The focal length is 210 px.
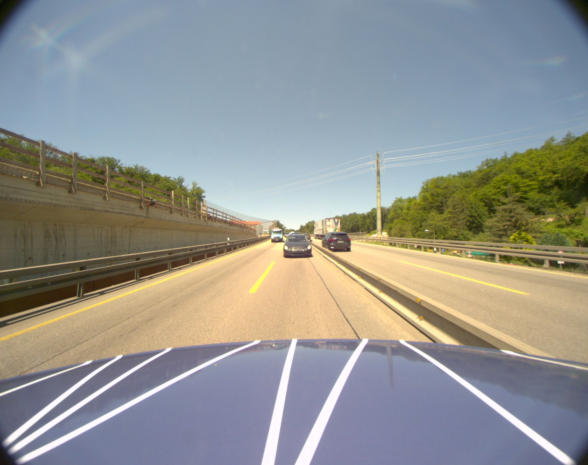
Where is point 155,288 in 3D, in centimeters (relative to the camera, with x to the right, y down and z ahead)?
(-452, 183, 680)

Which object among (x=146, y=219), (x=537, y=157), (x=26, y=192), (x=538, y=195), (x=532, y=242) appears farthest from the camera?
(x=537, y=157)

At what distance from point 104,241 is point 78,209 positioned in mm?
3025

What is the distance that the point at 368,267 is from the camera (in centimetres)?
965

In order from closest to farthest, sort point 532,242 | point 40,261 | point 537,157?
point 40,261, point 532,242, point 537,157

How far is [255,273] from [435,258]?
10.3 metres

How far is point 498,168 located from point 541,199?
52.9 ft

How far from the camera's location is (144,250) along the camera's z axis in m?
14.7

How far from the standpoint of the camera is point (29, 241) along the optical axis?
8239mm

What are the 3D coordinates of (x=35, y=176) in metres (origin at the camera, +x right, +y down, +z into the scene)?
(-9.23, -1.98, 7.54)

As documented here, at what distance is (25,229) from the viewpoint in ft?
26.6

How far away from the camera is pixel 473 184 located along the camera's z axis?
68868 mm

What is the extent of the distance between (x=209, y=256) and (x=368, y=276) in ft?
42.3

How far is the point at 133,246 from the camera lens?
538 inches

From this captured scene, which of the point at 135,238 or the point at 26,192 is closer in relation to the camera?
the point at 26,192

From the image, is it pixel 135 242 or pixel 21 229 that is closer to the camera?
pixel 21 229

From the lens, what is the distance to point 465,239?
58693 mm

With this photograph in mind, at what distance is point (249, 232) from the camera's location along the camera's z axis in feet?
174

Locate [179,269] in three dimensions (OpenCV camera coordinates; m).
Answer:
(-6.22, 1.99, 11.35)

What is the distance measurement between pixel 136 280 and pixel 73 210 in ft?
15.6

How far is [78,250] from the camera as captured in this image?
1013 centimetres

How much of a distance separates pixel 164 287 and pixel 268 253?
10.8 meters

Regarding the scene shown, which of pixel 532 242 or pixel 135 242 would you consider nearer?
pixel 135 242
